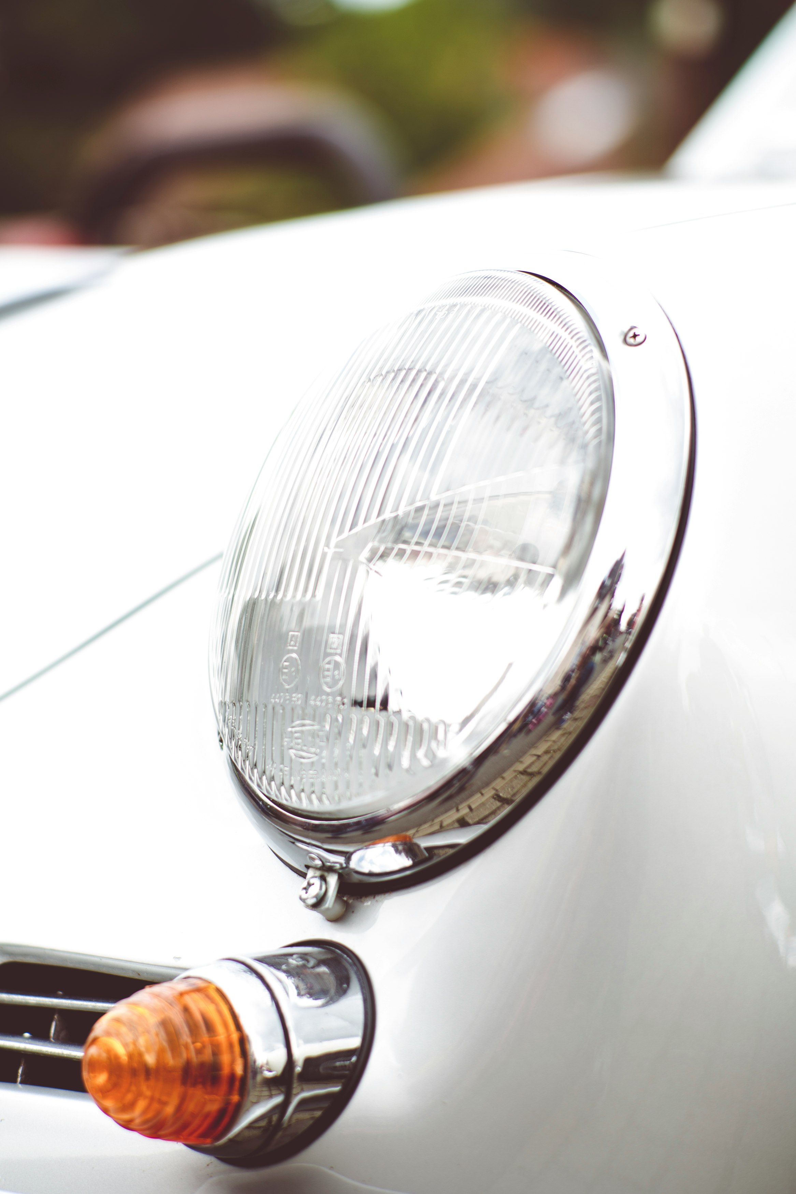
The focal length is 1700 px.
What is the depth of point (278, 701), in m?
0.55
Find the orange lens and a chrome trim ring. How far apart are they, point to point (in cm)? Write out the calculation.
Orange lens: at (168, 1062), depth ≈ 49.0 cm
Chrome trim ring: at (591, 626), depth ≈ 50.1 cm
Difference in the image plane ≈ 17.5 cm
Depth difference = 50.1 - 49.0 = 1.1 cm
Distance = √(difference in the image plane² + depth difference²) = √(17.5² + 1.1²) = 17.5 cm
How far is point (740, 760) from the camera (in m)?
0.50
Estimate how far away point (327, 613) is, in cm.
54.2
